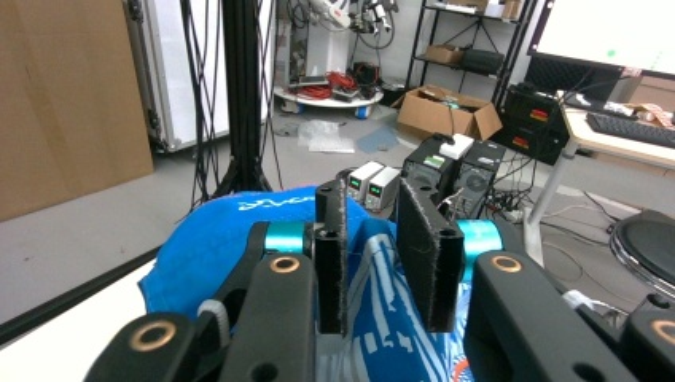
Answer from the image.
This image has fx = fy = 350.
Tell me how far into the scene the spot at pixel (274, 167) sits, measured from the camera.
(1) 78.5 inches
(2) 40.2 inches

1

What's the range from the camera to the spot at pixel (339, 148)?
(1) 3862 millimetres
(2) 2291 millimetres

2

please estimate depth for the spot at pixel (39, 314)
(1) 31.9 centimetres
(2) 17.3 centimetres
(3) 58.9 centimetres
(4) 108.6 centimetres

4

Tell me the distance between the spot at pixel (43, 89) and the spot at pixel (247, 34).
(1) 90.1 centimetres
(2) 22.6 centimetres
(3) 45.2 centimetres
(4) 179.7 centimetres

1

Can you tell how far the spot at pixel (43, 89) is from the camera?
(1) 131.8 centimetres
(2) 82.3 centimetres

1

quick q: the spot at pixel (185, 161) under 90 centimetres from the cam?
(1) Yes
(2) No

2

